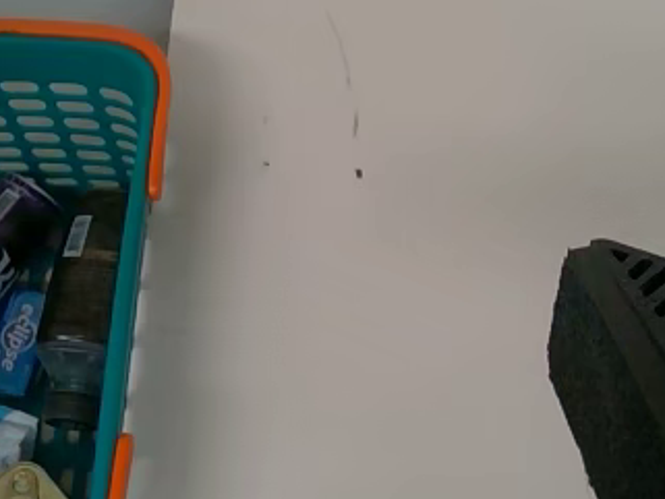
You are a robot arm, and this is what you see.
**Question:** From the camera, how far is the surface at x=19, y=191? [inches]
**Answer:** 23.1 inches

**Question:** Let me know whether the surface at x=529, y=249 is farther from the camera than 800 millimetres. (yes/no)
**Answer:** no

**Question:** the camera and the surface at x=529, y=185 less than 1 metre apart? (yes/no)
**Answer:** yes

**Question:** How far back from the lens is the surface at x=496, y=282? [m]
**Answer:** 0.477 metres

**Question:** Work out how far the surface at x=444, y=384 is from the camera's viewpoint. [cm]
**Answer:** 45.2 centimetres

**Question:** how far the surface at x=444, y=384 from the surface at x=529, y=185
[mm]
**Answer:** 139 millimetres

